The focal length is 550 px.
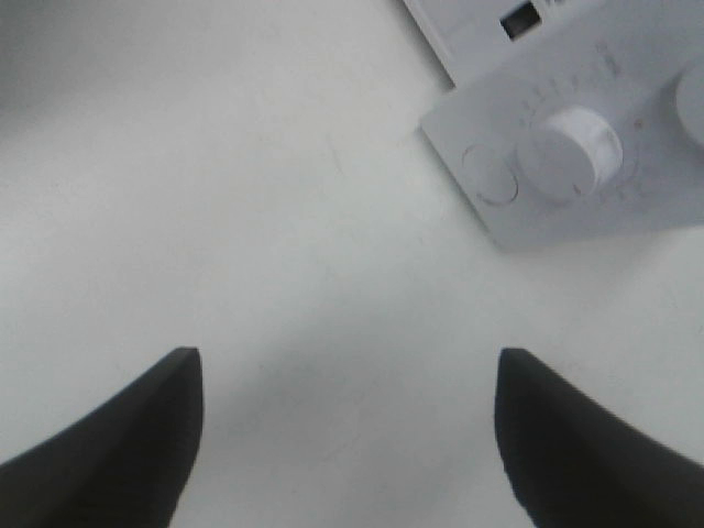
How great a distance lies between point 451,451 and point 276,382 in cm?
11.0

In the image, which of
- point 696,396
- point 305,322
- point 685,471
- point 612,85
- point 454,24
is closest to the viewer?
point 685,471

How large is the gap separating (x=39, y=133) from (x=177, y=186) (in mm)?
64

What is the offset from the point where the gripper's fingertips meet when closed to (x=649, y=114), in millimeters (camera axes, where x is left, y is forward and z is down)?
(-105, 76, -76)

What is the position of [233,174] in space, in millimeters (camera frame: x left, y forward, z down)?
(62, 287, -36)

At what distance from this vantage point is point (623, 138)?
210 mm

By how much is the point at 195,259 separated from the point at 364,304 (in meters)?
0.094

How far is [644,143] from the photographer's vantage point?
20.4 centimetres

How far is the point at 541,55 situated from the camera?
0.218 metres

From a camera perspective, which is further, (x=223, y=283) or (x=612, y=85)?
(x=223, y=283)

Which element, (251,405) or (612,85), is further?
(251,405)

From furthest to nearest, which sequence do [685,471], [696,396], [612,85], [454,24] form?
[696,396], [454,24], [612,85], [685,471]

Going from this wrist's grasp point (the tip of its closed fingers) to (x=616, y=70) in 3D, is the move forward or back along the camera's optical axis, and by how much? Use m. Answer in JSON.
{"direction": "forward", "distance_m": 0.076}

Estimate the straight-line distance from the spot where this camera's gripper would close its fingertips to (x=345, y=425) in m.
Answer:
0.184

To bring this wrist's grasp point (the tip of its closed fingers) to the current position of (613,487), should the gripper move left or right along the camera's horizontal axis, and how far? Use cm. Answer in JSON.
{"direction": "right", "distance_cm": 3.6}

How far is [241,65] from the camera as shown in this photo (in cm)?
29.5

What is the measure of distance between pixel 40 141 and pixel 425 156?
0.202m

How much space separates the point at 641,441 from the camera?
8.3cm

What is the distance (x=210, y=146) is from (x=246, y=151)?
0.019 meters

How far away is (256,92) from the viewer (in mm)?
296

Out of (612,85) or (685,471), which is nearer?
(685,471)

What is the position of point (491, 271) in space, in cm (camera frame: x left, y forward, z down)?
(-8.5, 33.6, 1.8)

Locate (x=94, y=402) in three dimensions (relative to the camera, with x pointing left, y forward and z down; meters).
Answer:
(0.117, 0.252, 0.073)

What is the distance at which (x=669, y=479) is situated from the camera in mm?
72

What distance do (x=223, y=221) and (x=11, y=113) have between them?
0.346 ft

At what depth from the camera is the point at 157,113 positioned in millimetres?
276

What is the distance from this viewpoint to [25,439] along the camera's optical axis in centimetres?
24.1
